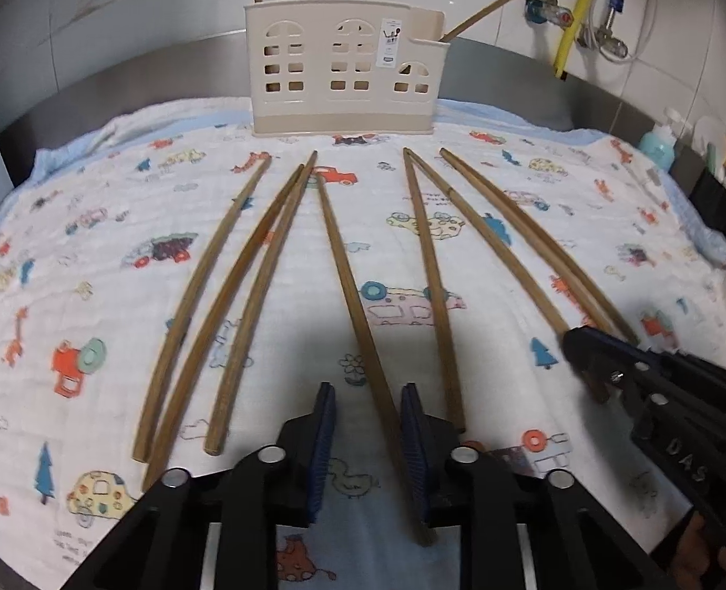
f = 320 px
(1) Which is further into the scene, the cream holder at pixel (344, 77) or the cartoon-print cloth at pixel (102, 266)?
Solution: the cream holder
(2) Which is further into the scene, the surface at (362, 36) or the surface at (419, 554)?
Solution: the surface at (362, 36)
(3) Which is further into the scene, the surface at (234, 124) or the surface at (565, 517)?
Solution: the surface at (234, 124)
